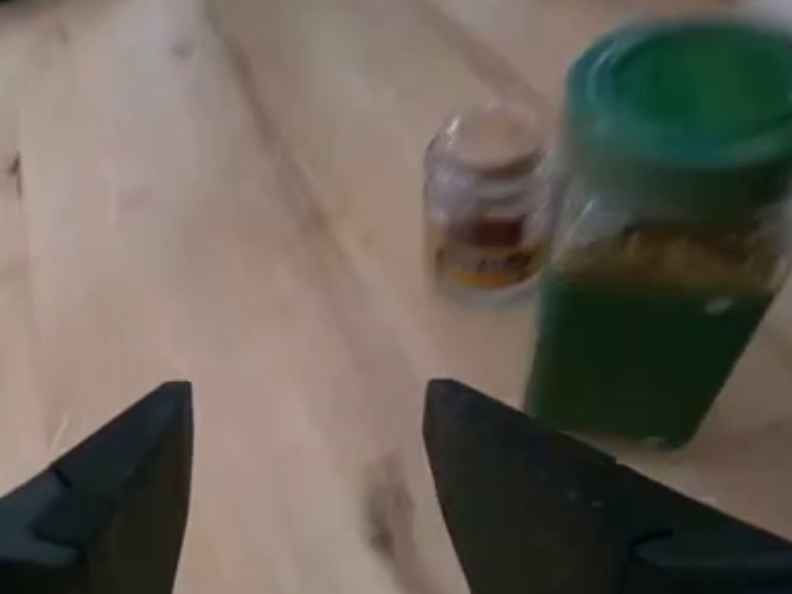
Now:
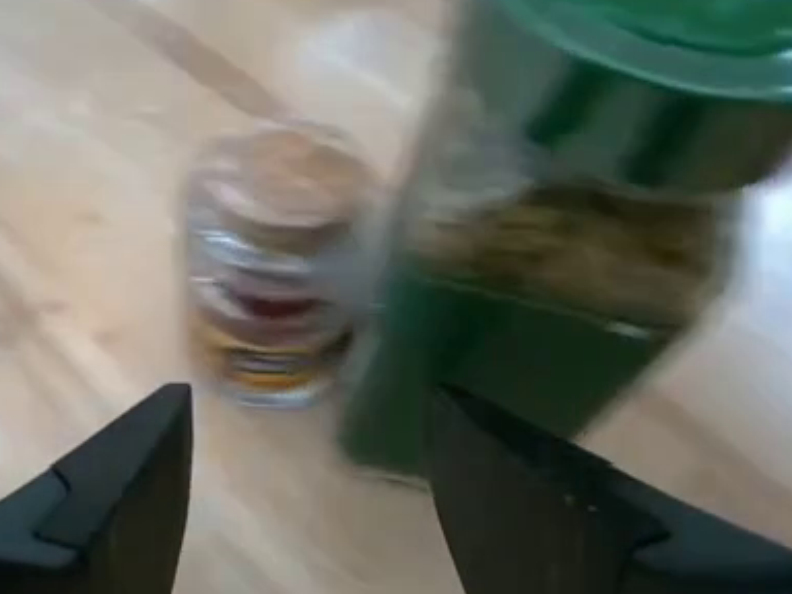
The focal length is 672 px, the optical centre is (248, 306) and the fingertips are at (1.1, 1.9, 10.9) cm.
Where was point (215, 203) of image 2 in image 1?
[445, 150]
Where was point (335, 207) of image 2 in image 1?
[519, 157]
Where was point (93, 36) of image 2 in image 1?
[418, 49]
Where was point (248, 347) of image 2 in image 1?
[462, 252]
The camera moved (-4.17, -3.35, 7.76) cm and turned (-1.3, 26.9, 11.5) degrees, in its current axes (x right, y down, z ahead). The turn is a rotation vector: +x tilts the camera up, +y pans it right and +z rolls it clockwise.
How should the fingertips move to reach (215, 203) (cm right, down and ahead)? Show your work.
Match in image 1: (445, 150)
Lens distortion: small
With the camera's turn undone = (445, 150) rotated by (1.3, -26.9, -11.5) degrees = (88, 132)
Shift in x = 88 - 215 = -127 px
Pixels from centre = 88 - 248 = -160 px
Depth = (focal length * move right - pixels from centre * move ahead) / shift = (672 * (-4.17) - (-160) * 7.76) / (-127) = (-2802.24 - (-1241.6)) / (-127) = -1560.64 / (-127) = 12.3 cm
Right of the camera = (x - centre x) * depth / focal length = (215 - 248) * 12.3 / 672 = -0.6 cm
Down from the camera = (y - centre y) * depth / focal length = (203 - 306) * 12.3 / 672 = -1.9 cm
Offset = (right, down, depth) - fingertips = (-0.6, -1.9, 12.3) - (1.1, 1.9, 10.9) = (-1.7, -3.8, 1.4) cm
Would closing now pinch that exact spot? no
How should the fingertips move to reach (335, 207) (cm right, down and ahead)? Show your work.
Match in image 1: (519, 157)
Lens distortion: small
With the camera's turn undone = (519, 157) rotated by (1.3, -26.9, -11.5) degrees = (158, 133)
Shift in x = 158 - 335 = -177 px
Pixels from centre = 158 - 248 = -90 px
Depth = (focal length * move right - pixels from centre * move ahead) / shift = (672 * (-4.17) - (-90) * 7.76) / (-177) = (-2802.24 - (-698.4)) / (-177) = -2103.84 / (-177) = 11.9 cm
Right of the camera = (x - centre x) * depth / focal length = (335 - 248) * 11.9 / 672 = 1.5 cm
Down from the camera = (y - centre y) * depth / focal length = (207 - 306) * 11.9 / 672 = -1.8 cm
Offset = (right, down, depth) - fingertips = (1.5, -1.8, 11.9) - (1.1, 1.9, 10.9) = (0.4, -3.7, 1.0) cm
Would closing now pinch that exact spot? no
